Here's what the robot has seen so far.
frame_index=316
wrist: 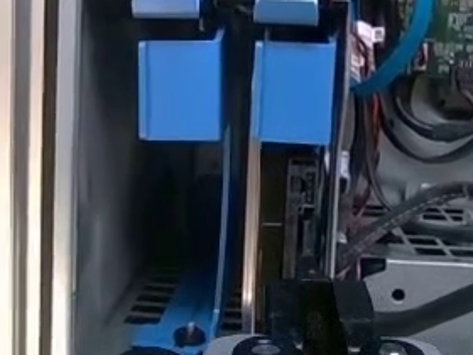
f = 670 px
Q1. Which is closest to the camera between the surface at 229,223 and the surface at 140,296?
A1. The surface at 229,223

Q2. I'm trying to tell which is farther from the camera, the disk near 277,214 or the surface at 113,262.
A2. The surface at 113,262

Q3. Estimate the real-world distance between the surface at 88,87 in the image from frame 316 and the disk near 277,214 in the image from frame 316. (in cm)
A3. 6.2 centimetres

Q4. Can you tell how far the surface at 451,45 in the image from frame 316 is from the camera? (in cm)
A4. 29.5 centimetres

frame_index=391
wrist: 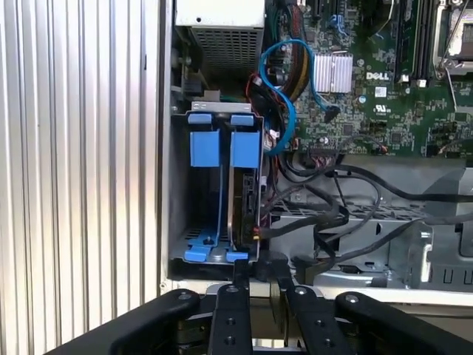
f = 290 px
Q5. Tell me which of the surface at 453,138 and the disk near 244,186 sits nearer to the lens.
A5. The disk near 244,186

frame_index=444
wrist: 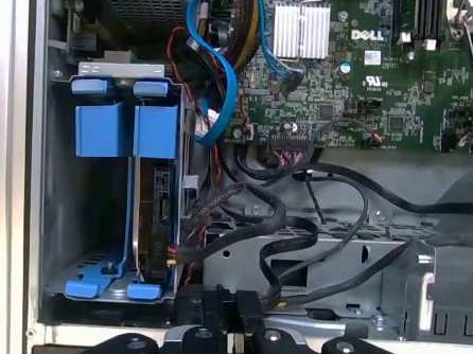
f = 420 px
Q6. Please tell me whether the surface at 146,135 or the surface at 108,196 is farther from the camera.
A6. The surface at 108,196

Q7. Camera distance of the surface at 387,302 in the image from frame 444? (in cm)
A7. 26.4 centimetres

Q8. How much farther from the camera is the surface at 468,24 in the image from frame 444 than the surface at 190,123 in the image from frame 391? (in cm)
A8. 13.3 centimetres

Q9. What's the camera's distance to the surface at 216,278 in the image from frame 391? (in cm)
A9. 21.8 centimetres

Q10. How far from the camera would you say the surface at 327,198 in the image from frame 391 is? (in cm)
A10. 34.3 centimetres

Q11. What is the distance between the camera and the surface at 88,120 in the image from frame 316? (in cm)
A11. 19.0 centimetres

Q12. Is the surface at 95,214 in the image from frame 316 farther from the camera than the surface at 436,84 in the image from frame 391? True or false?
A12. False

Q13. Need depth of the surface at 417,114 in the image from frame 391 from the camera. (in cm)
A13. 33.9 centimetres

